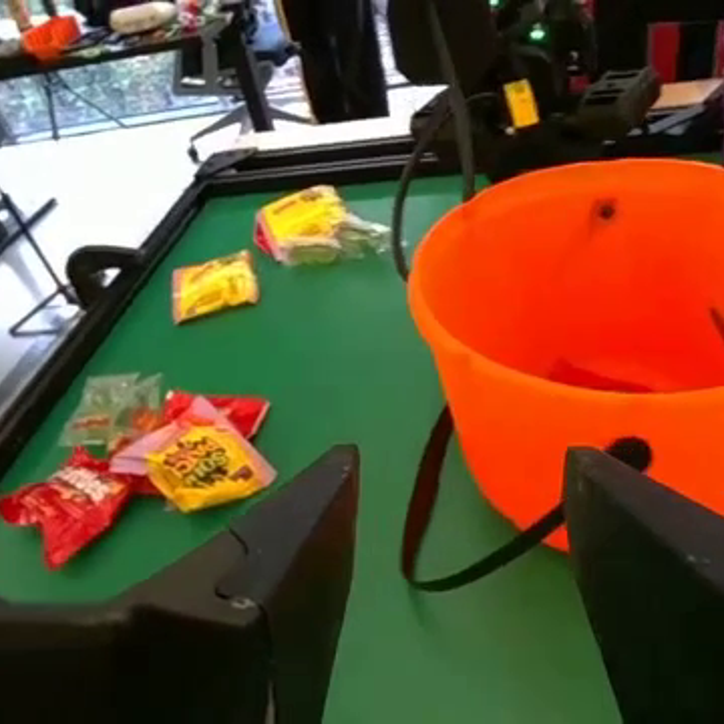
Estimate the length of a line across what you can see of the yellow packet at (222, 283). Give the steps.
Real span ≈ 7.2 cm
Edges: (174, 296), (254, 275)
Span in the image = √((254 - 174)² + (296 - 275)²) = 83 px
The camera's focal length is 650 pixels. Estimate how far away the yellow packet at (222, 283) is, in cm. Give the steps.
Depth = focal length × real span / span in the image = 650 × 7.2 / 83 = 56.4 cm
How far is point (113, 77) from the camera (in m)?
3.42
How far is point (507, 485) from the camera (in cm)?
29.6
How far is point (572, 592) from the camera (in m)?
0.31
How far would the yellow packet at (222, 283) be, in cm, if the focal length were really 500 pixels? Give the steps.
Depth = focal length × real span / span in the image = 500 × 7.2 / 83 = 43.4 cm
